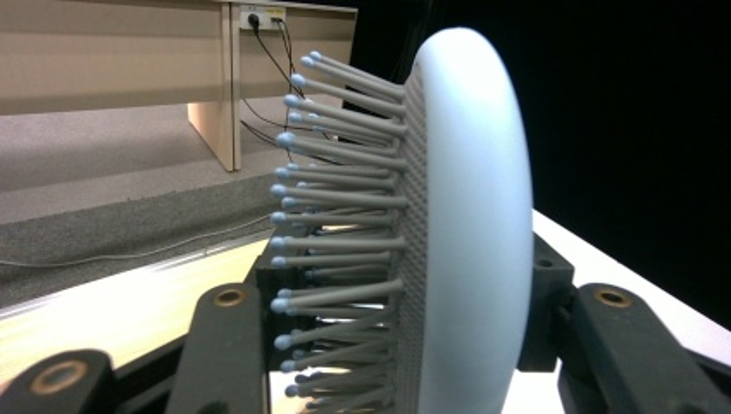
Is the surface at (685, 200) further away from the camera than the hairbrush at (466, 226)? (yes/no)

Yes.

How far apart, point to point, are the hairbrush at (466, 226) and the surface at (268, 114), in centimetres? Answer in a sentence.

The Euclidean distance from the hairbrush at (466, 226) to the surface at (268, 114) measures 222.0 cm.

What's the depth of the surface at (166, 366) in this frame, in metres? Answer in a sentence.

The depth of the surface at (166, 366) is 0.067 m.

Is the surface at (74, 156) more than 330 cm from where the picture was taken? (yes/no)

No.

